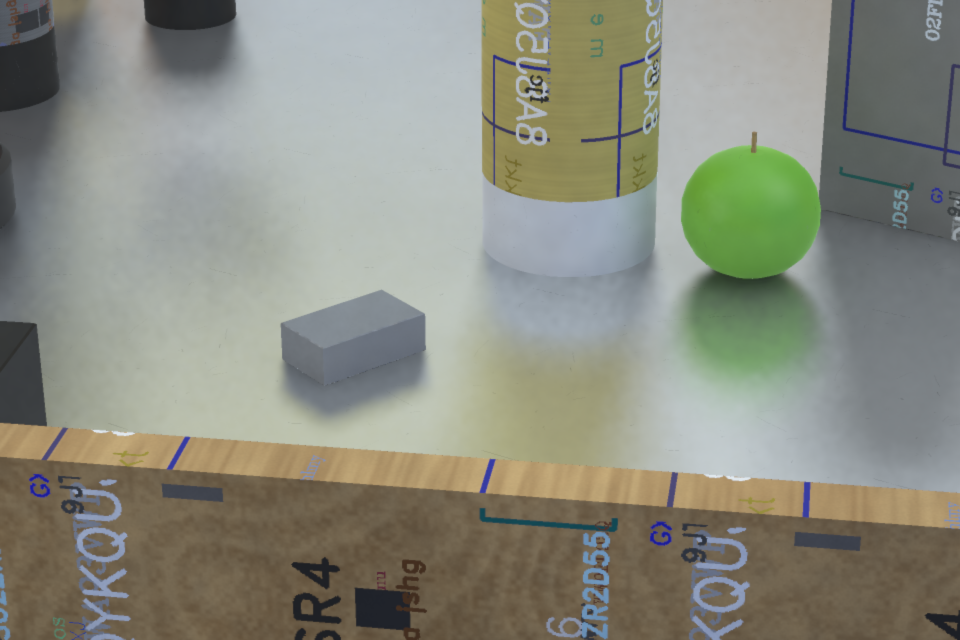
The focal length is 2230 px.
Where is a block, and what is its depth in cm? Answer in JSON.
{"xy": [353, 337], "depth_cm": 99.5}
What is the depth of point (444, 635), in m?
0.661
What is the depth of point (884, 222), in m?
1.153
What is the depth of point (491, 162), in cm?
109.7
